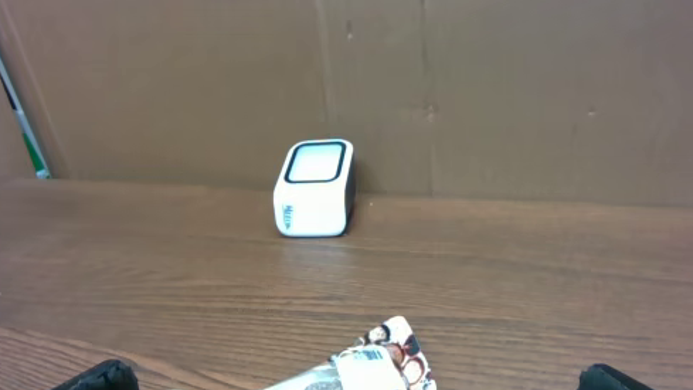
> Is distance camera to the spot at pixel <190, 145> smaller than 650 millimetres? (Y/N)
N
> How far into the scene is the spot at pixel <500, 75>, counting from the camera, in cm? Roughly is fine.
55 centimetres
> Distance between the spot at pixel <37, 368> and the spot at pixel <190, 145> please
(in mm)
472 millimetres
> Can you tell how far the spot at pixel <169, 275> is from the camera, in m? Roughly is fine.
0.52 metres
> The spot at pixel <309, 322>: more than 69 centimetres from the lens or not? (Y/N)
N
